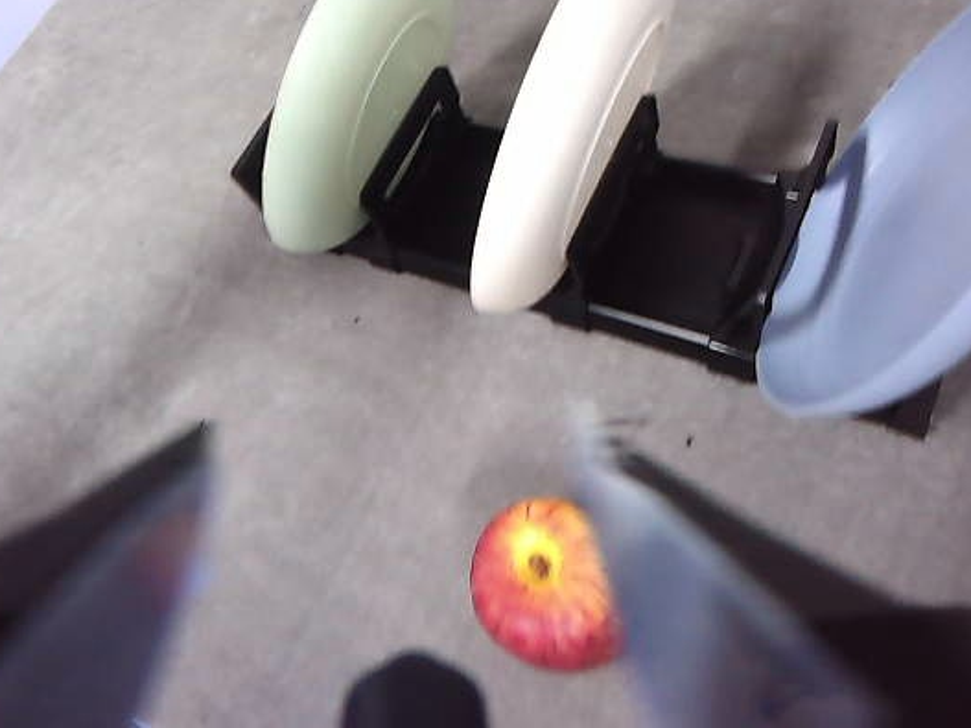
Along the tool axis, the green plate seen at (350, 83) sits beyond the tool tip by 12.3 inches.
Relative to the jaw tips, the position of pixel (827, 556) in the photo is lower.
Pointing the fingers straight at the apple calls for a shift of 2.4 inches right and 6.9 inches down.
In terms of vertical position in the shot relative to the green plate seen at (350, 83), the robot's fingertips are further down.
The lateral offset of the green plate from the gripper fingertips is 1.0 inches left.
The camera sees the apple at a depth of 14.0 inches.
